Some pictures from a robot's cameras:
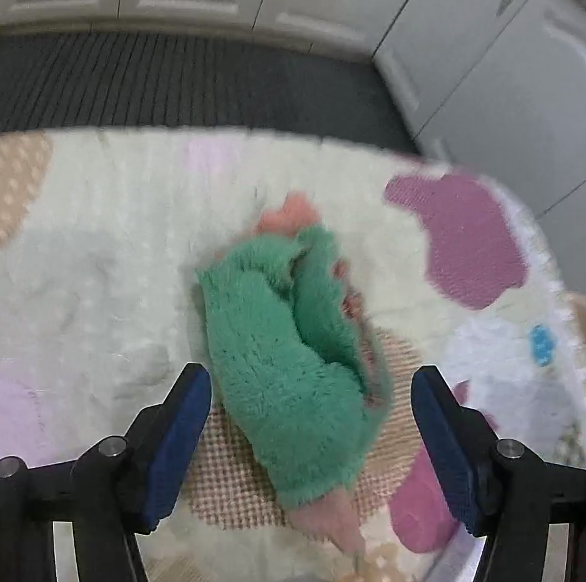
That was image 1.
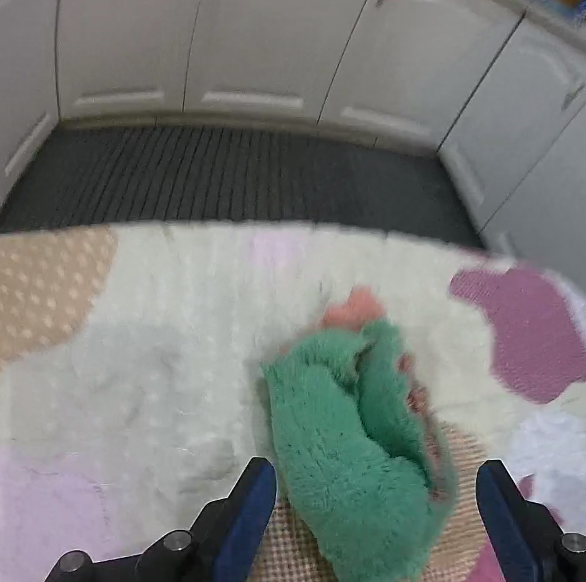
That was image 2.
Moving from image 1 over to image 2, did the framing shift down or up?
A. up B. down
A. up

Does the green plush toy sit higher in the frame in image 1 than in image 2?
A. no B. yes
B. yes

